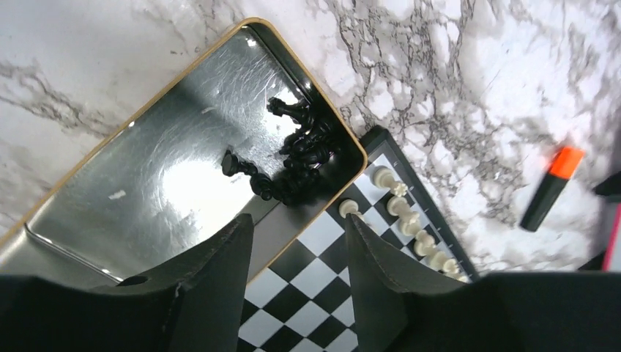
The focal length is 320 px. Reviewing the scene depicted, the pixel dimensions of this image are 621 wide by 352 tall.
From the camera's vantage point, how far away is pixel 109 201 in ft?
0.671

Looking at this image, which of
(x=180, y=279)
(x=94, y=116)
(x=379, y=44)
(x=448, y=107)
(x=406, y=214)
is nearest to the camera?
(x=180, y=279)

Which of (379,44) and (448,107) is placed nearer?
(379,44)

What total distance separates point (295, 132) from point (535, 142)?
0.890 feet

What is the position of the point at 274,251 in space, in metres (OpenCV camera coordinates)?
(-0.026, 0.048, 0.211)

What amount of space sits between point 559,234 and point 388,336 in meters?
0.478

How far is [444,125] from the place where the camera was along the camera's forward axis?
0.284m

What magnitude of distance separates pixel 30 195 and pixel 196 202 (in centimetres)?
9.5

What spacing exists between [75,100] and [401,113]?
0.226m

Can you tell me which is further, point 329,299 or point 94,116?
point 329,299

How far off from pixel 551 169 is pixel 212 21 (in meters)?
0.380

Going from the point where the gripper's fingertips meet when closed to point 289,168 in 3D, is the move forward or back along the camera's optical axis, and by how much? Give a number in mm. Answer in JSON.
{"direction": "forward", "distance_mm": 86}

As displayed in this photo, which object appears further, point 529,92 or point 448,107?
point 529,92

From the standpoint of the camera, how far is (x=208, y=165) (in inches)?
8.67

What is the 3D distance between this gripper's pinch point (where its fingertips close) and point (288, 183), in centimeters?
8.9

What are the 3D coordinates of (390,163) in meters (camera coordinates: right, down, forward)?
(0.062, -0.013, 0.256)

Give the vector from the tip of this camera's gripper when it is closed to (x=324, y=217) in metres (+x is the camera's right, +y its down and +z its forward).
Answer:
(0.016, 0.011, 0.105)

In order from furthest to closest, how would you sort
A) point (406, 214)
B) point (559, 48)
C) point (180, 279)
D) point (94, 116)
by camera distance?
point (559, 48)
point (406, 214)
point (94, 116)
point (180, 279)

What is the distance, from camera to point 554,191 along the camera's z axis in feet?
1.171

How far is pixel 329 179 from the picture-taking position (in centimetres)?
23.1

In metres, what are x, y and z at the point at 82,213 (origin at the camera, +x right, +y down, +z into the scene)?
(-0.148, 0.022, 0.201)

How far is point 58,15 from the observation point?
0.539 feet

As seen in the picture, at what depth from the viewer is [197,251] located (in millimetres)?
96

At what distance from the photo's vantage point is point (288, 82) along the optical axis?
0.709ft

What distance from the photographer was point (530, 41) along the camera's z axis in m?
0.283

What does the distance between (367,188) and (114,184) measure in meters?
0.181

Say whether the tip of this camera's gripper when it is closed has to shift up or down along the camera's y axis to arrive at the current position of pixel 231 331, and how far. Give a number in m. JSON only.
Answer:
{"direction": "down", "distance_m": 0.031}
